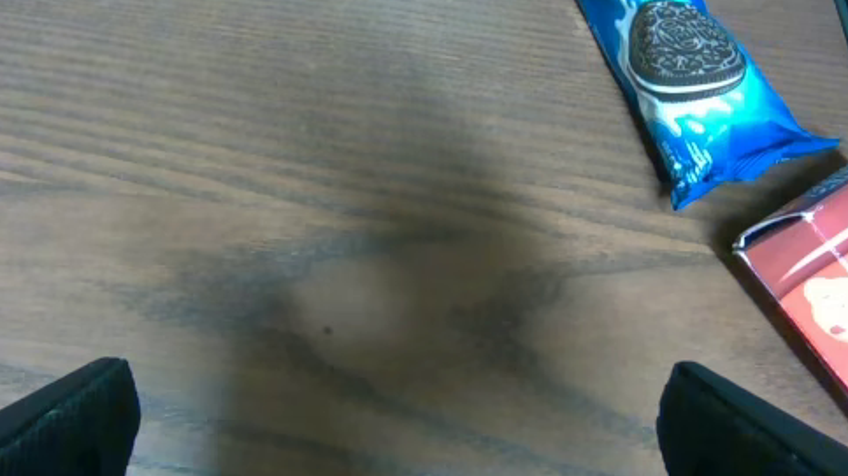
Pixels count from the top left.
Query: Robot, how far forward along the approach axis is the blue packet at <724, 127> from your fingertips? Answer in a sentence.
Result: Looking down the gripper's axis, the fingertips are behind the blue packet at <724, 127> by 11.6 centimeters.
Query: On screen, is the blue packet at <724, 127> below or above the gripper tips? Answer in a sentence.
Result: The blue packet at <724, 127> appears above the gripper tips in the picture.
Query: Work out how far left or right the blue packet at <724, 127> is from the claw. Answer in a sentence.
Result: The side offset from the fingertips to the blue packet at <724, 127> works out to 11.6 centimeters to the right.
